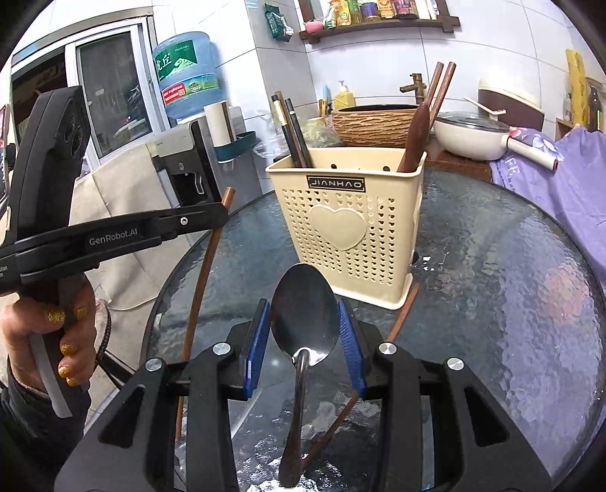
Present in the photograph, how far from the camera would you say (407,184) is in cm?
15.1

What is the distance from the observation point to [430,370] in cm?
6.8

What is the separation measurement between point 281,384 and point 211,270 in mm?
242

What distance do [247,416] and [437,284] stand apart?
259 mm

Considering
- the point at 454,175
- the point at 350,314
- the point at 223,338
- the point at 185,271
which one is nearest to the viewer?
the point at 350,314

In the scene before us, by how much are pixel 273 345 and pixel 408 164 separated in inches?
8.60

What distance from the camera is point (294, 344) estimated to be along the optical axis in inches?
4.34

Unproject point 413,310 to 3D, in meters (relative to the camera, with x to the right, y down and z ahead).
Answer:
(0.123, 0.074, 0.232)

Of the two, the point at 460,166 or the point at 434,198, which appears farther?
the point at 460,166

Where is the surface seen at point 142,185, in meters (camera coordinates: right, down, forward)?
(-0.741, -0.272, 0.872)

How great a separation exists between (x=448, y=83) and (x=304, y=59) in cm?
112.3

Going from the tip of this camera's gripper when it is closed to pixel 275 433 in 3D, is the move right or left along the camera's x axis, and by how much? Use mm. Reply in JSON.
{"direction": "left", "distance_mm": 25}

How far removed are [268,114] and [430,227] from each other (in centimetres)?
78.5

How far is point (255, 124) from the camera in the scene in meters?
0.897

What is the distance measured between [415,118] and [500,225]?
32.8 centimetres

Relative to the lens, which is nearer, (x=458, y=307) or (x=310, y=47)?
(x=458, y=307)

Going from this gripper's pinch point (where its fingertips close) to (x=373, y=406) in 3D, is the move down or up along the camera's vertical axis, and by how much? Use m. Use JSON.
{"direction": "down", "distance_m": 0.105}

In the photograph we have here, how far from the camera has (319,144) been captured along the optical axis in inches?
33.02

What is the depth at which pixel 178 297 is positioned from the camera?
13.05 inches

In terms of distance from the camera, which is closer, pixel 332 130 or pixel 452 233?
pixel 452 233

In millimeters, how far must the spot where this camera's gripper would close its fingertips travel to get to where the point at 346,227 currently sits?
100

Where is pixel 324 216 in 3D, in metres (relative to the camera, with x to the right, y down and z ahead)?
(0.019, -0.026, 0.213)

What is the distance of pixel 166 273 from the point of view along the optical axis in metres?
1.061

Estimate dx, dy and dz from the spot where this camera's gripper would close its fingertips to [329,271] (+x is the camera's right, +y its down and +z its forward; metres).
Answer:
(0.030, -0.005, 0.135)

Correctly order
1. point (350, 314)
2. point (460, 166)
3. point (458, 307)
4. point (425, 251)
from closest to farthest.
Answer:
point (350, 314)
point (458, 307)
point (425, 251)
point (460, 166)

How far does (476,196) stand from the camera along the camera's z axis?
396 mm

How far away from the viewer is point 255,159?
3.351 ft
